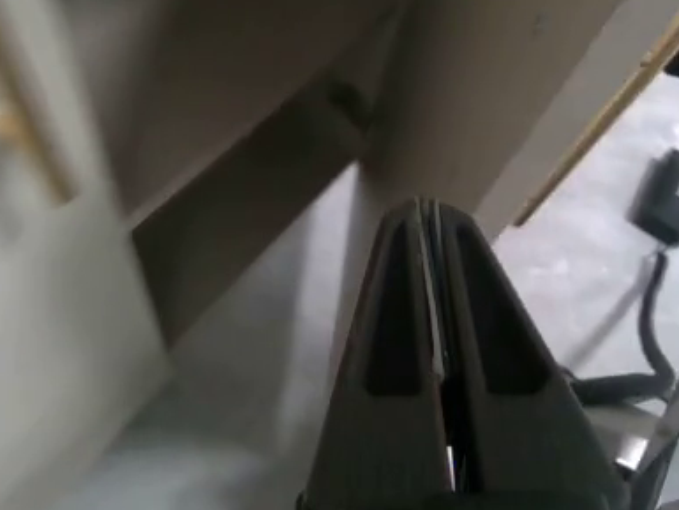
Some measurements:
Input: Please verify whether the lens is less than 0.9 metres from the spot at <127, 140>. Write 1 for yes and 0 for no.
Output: 1
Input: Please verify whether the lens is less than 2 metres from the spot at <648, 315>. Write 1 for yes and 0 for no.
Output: 1
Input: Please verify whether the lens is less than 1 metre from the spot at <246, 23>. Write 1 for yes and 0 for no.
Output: 1
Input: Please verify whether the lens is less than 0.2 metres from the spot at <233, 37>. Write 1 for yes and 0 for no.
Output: 0
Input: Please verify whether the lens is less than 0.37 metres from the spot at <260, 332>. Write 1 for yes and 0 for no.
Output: 0
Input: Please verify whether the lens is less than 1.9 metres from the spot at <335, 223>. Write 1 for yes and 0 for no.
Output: 1
